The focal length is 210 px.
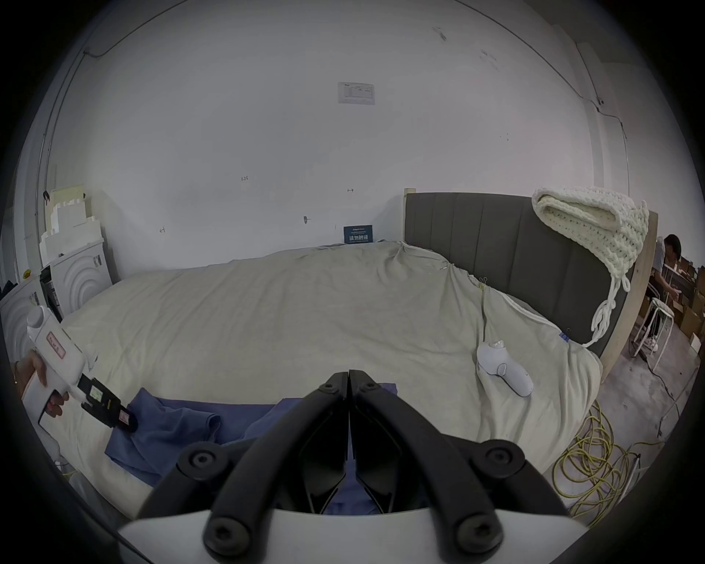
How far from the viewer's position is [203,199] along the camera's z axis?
973 mm

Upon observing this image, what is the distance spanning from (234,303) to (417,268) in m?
0.633

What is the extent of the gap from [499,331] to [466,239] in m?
0.381

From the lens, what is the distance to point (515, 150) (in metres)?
1.203

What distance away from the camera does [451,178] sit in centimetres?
122.6

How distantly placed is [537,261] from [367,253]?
71.8 cm

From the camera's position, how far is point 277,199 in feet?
3.553

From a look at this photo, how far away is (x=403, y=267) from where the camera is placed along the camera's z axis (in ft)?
2.516

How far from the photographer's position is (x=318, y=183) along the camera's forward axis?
1.099 metres

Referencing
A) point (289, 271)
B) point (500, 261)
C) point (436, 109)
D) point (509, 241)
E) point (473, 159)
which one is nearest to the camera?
point (509, 241)

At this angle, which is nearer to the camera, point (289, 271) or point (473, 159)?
point (289, 271)

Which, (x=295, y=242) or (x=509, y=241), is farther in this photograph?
(x=295, y=242)

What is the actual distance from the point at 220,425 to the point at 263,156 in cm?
123.1

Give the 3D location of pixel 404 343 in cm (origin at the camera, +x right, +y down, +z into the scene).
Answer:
(10.4, 12.3, 40.0)

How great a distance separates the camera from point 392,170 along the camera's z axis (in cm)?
114.5

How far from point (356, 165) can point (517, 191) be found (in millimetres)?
1464

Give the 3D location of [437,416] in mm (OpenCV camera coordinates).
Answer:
(123, 196, 249)

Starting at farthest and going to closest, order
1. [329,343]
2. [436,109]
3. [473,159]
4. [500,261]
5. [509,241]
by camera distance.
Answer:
[473,159] → [436,109] → [500,261] → [509,241] → [329,343]

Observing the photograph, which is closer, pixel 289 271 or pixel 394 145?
pixel 289 271

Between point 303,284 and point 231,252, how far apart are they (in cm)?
74.3

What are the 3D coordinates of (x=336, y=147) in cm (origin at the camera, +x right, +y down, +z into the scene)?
(-9.5, -77.7, 103.9)

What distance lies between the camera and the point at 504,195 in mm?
469

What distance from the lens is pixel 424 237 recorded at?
3.119ft
